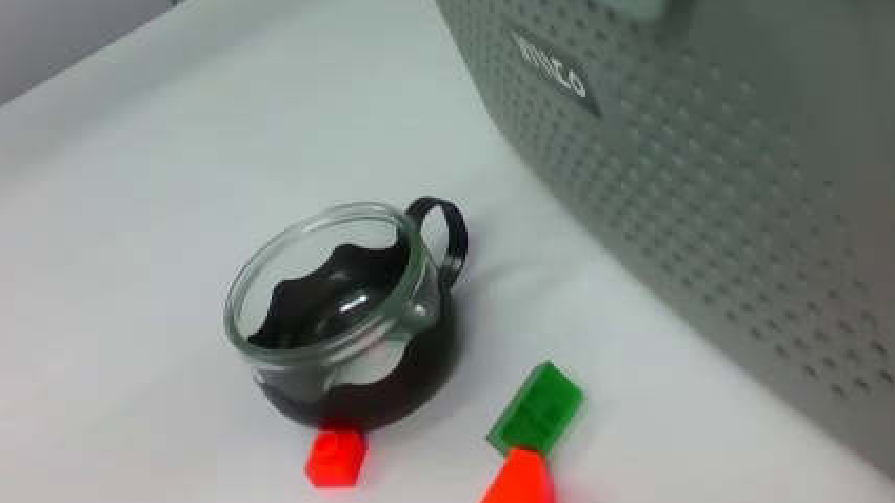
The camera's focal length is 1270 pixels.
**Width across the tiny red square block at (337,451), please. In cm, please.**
About 1.8 centimetres, judging by the image.

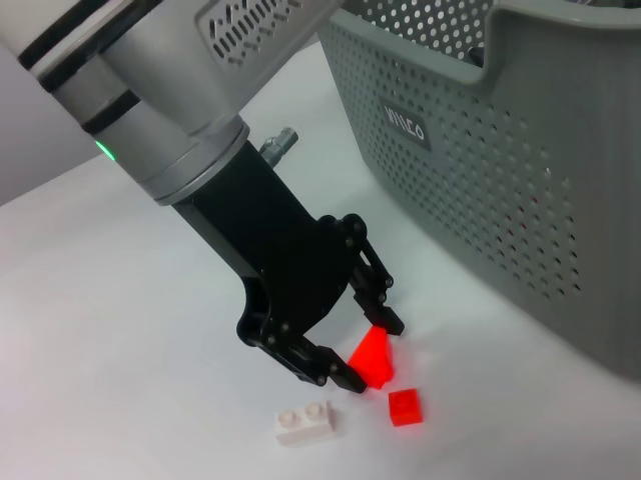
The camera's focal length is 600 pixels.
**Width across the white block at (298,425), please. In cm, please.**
About 1.9 centimetres, judging by the image.

